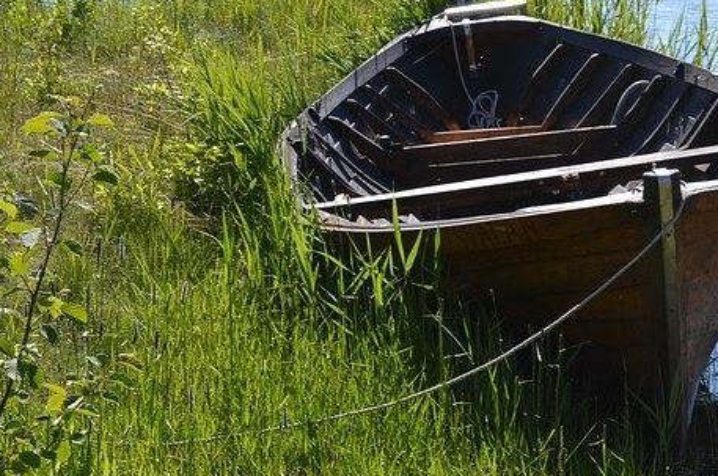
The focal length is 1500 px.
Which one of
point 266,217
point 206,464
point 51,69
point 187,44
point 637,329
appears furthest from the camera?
point 187,44

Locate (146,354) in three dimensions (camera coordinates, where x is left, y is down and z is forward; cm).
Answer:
(74, 40, 520)

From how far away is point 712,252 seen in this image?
5.47 m

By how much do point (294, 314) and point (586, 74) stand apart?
9.60 ft

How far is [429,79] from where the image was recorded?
8.75m

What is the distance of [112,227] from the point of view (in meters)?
6.91

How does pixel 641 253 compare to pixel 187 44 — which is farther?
pixel 187 44

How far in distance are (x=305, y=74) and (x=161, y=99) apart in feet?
3.22

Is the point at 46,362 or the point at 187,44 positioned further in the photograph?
the point at 187,44

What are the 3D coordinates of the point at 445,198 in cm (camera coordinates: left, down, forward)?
(-36, -16, 623)

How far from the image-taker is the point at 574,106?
820cm

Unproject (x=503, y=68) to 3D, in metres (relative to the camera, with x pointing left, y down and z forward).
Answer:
(-0.85, -1.00, 8.84)

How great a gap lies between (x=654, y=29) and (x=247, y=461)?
264 inches

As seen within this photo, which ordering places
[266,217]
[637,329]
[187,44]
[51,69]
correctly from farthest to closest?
1. [187,44]
2. [51,69]
3. [266,217]
4. [637,329]

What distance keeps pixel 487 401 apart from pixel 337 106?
2520mm

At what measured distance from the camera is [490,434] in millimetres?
5278

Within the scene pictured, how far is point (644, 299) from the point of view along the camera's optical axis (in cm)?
548

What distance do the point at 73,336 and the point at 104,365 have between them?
2.24ft

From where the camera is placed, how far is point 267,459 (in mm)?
4862

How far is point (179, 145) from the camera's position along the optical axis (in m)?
7.47

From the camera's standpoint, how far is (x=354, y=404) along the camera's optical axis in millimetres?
5208

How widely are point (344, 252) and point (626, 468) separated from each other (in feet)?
4.74

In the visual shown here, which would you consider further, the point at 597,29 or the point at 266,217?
the point at 597,29
